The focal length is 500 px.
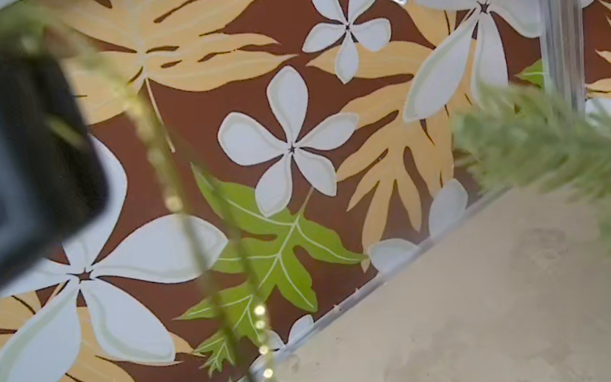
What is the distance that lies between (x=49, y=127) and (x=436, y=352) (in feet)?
1.650

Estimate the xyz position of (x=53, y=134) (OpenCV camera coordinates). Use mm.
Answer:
(-19, -4, 45)

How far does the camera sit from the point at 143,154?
0.506m

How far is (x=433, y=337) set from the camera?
51.0cm

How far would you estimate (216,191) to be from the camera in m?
0.543

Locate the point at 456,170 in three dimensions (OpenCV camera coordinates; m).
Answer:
(0.207, -0.026, 0.663)

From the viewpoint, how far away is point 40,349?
0.533m

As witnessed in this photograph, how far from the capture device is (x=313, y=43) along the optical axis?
0.529 meters

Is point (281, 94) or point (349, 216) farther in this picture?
point (349, 216)

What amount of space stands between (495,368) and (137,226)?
37.3 centimetres

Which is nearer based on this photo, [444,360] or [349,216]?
[444,360]

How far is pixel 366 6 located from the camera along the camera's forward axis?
53.7 cm

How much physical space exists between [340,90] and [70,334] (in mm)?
359

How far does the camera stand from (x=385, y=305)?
57.4cm

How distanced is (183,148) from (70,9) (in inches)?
5.06

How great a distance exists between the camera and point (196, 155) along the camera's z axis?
524 millimetres

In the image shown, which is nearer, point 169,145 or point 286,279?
point 169,145

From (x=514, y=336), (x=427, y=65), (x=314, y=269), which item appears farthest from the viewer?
(x=314, y=269)

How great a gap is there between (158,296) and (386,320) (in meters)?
0.248

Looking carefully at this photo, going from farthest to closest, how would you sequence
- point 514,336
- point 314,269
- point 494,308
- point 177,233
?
1. point 314,269
2. point 177,233
3. point 494,308
4. point 514,336

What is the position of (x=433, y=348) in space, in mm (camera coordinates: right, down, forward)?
(137, 156, 501)

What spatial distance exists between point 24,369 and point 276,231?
27.6 centimetres

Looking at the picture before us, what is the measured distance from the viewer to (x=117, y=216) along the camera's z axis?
51.5 cm
